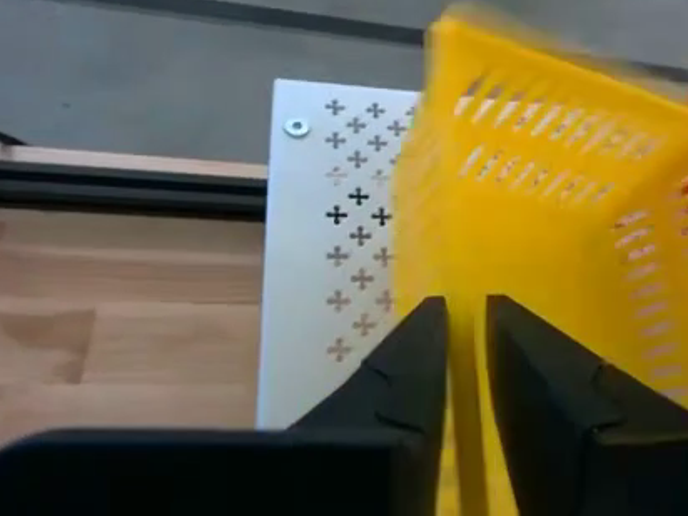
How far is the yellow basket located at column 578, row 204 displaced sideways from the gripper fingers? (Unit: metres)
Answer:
Right by 0.05 m
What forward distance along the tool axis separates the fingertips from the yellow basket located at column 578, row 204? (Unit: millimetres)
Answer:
Approx. 85 mm
